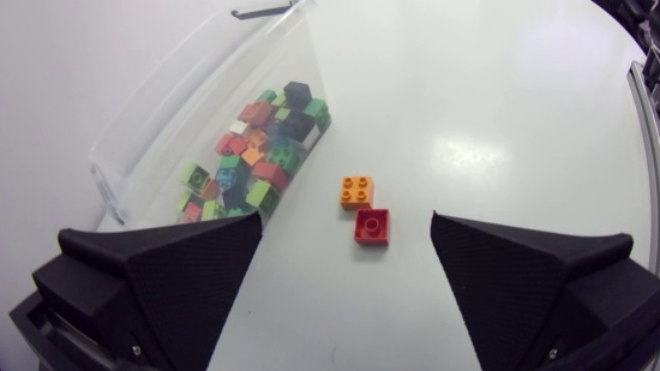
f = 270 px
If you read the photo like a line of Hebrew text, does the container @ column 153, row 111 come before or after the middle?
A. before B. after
B

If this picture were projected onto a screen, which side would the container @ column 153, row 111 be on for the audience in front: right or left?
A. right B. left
B

